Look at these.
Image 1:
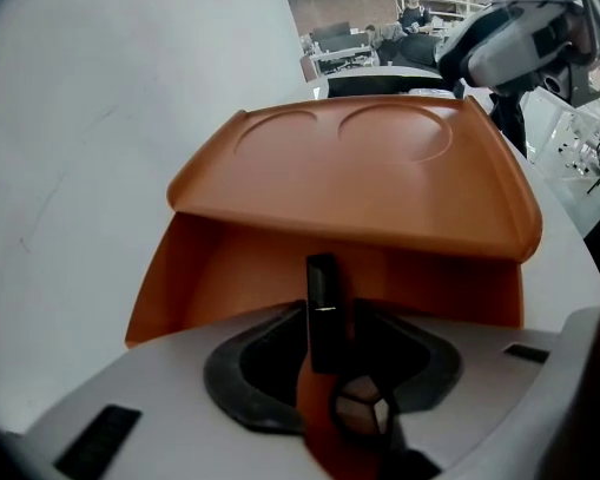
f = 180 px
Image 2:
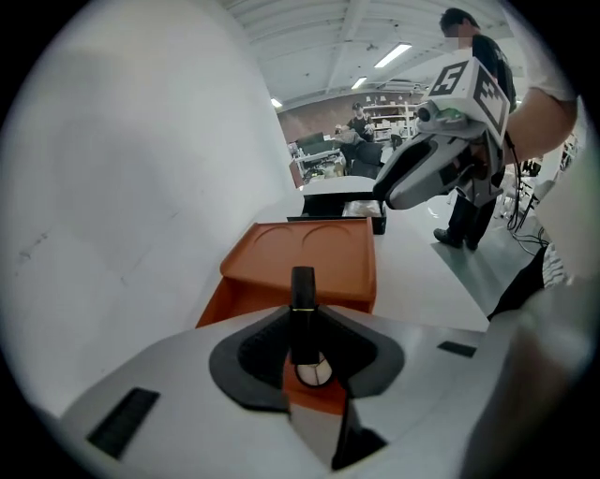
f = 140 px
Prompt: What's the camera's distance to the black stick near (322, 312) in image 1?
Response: Its depth is about 116 millimetres.

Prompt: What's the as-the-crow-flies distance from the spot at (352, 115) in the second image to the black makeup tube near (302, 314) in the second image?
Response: It's about 5828 millimetres.

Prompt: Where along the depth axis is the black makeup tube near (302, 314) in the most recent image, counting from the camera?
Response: About 103 millimetres from the camera.

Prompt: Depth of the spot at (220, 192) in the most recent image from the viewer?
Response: It's roughly 416 millimetres from the lens.

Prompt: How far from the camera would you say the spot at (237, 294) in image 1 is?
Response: Maybe 152 millimetres.

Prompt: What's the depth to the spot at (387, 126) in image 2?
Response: 3386 millimetres, roughly.

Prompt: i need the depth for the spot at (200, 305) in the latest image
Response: Close to 276 millimetres.

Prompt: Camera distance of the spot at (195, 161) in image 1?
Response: Around 141 millimetres.

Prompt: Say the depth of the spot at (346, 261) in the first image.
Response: It's about 128 millimetres away.

